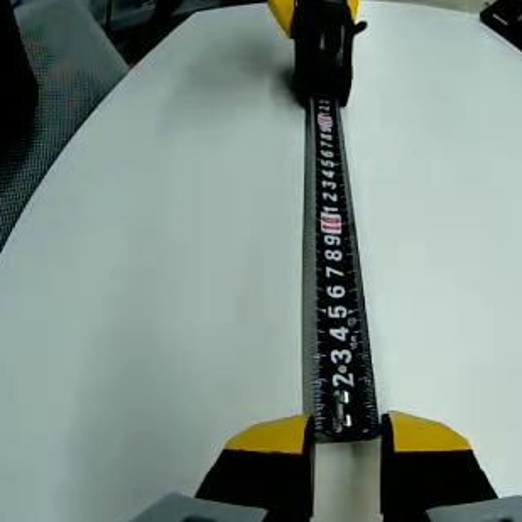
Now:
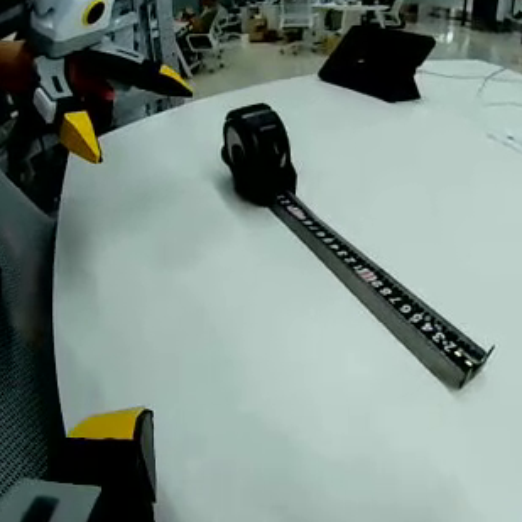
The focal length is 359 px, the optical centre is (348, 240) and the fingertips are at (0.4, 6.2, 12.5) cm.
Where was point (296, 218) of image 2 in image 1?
[317, 128]
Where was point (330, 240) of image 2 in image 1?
[331, 164]
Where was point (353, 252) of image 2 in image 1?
[343, 189]
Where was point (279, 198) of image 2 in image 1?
[320, 102]
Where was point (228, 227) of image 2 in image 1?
[257, 116]
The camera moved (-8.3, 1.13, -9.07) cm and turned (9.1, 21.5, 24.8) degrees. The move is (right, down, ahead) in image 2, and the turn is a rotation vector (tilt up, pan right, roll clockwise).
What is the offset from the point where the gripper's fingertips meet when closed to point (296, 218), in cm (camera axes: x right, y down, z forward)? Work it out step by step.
Same point in image 1: (317, 128)
Lens distortion: small
With the camera's turn undone = (317, 128) rotated by (-9.1, -21.5, -24.8) degrees = (139, 233)
Disparity in x = 139 - 296 = -157 px
Pixels from centre = 139 - 348 = -209 px
Depth = (focal length · move right - pixels from centre · move ahead) / disparity = (359 · (-8.3) - (-209) · (-9.07)) / (-157) = (-2979.7 - 1895.63) / (-157) = -4875.33 / (-157) = 31.1 cm
Right of the camera = (x - centre x) · depth / focal length = (296 - 348) · 31.1 / 359 = -4.5 cm
Down from the camera = (y - centre y) · depth / focal length = (218 - 240) · 31.1 / 359 = -1.9 cm
From the fingertips = (right, down, depth) - fingertips = (-4.5, -1.9, 31.1) - (0.4, 6.2, 12.5) = (-4.9, -8.1, 18.6) cm
Would the fingertips close on that exact spot? no
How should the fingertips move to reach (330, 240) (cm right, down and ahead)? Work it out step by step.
Same point in image 1: (331, 164)
Lens distortion: small
With the camera's turn undone = (331, 164) rotated by (-9.1, -21.5, -24.8) degrees = (171, 262)
Disparity in x = 171 - 330 = -159 px
Pixels from centre = 171 - 348 = -177 px
Depth = (focal length · move right - pixels from centre · move ahead) / disparity = (359 · (-8.3) - (-177) · (-9.07)) / (-159) = (-2979.7 - 1605.39) / (-159) = -4585.09 / (-159) = 28.8 cm
Right of the camera = (x - centre x) · depth / focal length = (330 - 348) · 28.8 / 359 = -1.4 cm
Down from the camera = (y - centre y) · depth / focal length = (240 - 240) · 28.8 / 359 = 0.0 cm
From the fingertips = (right, down, depth) - fingertips = (-1.4, 0.0, 28.8) - (0.4, 6.2, 12.5) = (-1.8, -6.2, 16.3) cm
Would the fingertips close on that exact spot? no
